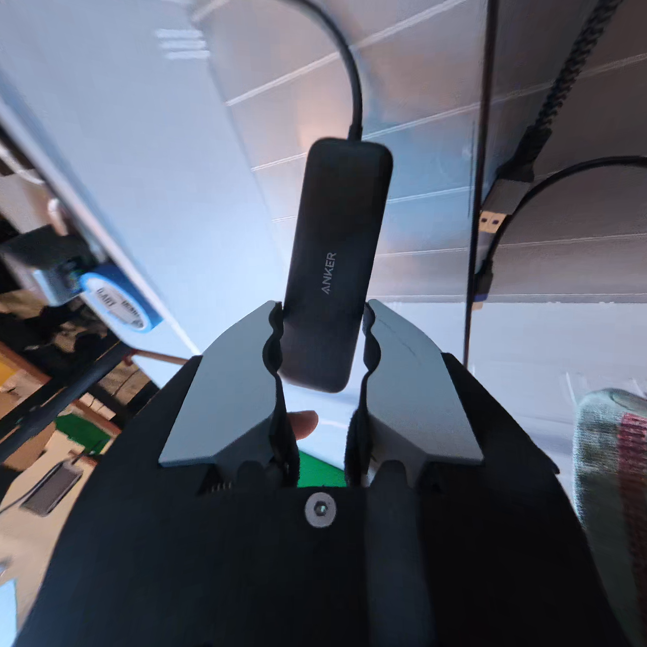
**Question:** What's the range from the camera to the spot at [424, 49], in millimetres?
**Answer:** 114 mm

**Question:** How far into the scene is the spot at [487, 297], counting from the camera, in millimetres?
**Answer:** 167 mm

**Question:** distance from camera to the spot at [33, 371], in millimetres?
**Answer:** 1138 mm

**Question:** How much distance lies between the spot at [33, 371] and the spot at [563, 463], point to point, in millimetres?
**Answer:** 1690 mm

**Question:** For this image, determine the depth of the spot at [179, 80]. Answer in millimetres.
**Answer:** 160 mm

**Question:** Guess how far the spot at [563, 463] is from the lens. Answer in millimetres.
**Answer:** 244 mm

**Question:** How far into the scene is the spot at [575, 94], counting from the camera, in millimetres?
**Answer:** 107 mm

